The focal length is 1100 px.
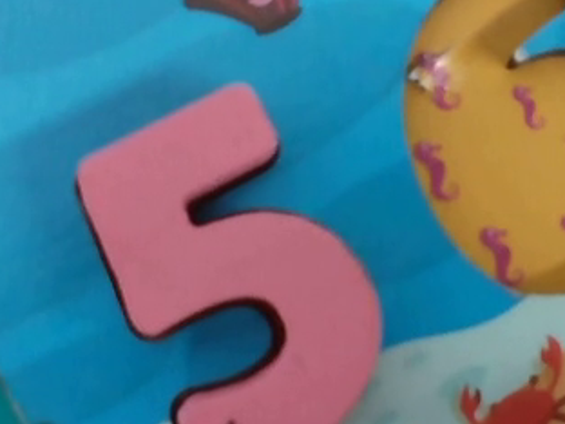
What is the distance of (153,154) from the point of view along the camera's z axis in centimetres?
11.4

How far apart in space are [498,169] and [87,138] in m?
0.045

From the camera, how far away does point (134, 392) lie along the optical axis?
11.8 centimetres

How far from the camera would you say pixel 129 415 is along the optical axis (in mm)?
118

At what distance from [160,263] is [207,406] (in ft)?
0.051

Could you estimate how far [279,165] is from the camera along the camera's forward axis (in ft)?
0.391

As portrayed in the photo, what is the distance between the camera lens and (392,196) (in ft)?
0.393

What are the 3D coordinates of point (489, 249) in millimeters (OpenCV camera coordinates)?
(23, 4, 122)

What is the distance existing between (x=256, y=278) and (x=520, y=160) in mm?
33

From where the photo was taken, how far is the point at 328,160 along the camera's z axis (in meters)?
0.120

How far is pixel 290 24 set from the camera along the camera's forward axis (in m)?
0.120

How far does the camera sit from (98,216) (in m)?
0.113

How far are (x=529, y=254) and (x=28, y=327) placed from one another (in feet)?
0.180

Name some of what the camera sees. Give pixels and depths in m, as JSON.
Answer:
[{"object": "board", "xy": [151, 11], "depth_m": 0.120}]

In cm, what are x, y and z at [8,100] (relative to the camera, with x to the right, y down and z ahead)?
(-2.8, -1.2, 11.9)
